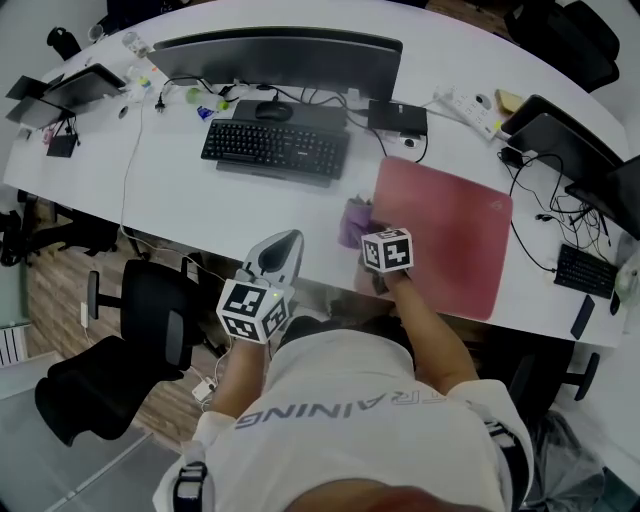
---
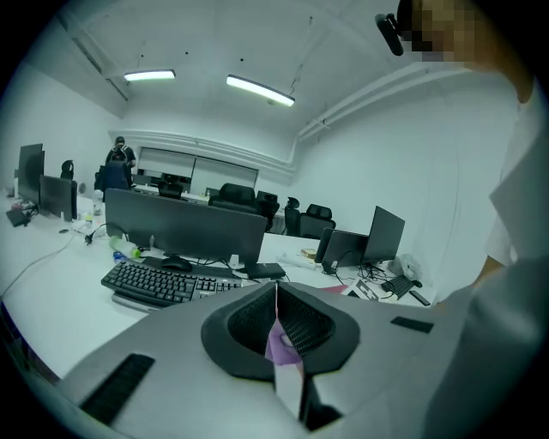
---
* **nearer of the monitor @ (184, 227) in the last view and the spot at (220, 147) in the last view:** The monitor @ (184, 227) in the last view
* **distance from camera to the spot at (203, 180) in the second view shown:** 3.1 m
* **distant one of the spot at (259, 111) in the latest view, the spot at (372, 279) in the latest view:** The spot at (259, 111) in the latest view
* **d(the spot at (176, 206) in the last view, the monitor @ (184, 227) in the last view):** 0.1 m
